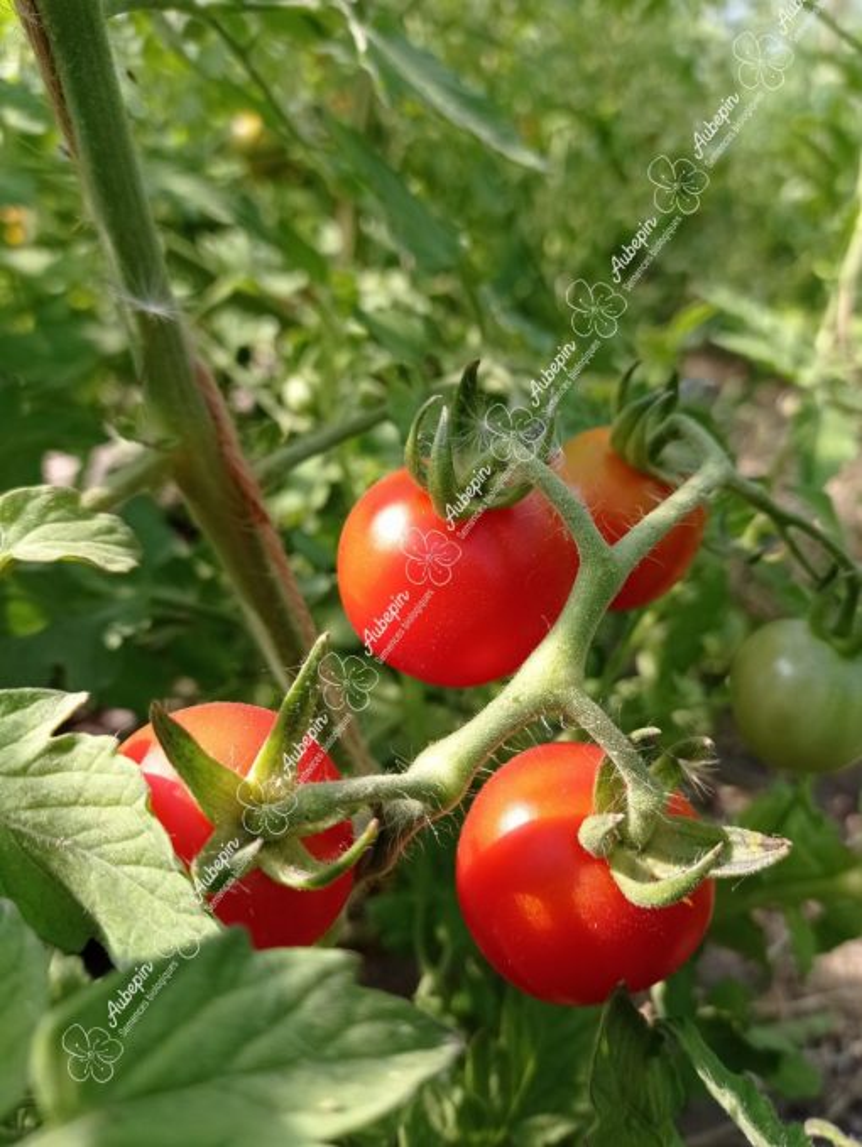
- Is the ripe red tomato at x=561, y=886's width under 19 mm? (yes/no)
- No
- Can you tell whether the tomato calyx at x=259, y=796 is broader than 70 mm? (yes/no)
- No
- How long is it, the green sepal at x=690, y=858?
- Approximately 21 mm
